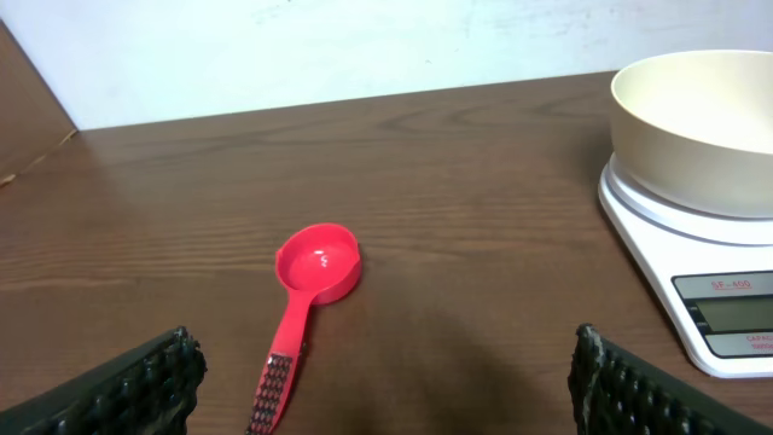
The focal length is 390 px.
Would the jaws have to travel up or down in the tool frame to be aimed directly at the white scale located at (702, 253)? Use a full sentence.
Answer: In the gripper's frame, pointing straight at the white scale located at (702, 253) requires the gripper to move down.
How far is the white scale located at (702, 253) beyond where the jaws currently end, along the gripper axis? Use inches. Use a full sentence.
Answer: In the gripper's forward direction, the gap from the tips to the white scale located at (702, 253) measures 6.2 inches.
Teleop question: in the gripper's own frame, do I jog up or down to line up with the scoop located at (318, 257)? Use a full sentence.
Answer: To aim directly at the scoop located at (318, 257), the end effector must shift, in its own frame, down.
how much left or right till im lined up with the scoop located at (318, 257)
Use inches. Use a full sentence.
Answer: The lateral offset of the scoop located at (318, 257) from the gripper fingertips is 2.3 inches left.
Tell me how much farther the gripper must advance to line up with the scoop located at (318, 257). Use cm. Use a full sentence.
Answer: Along the tool axis, the scoop located at (318, 257) sits beyond the tool tip by 20.7 centimetres.
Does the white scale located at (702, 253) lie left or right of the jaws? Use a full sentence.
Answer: Horizontally, the white scale located at (702, 253) is offset from the gripper to the right.
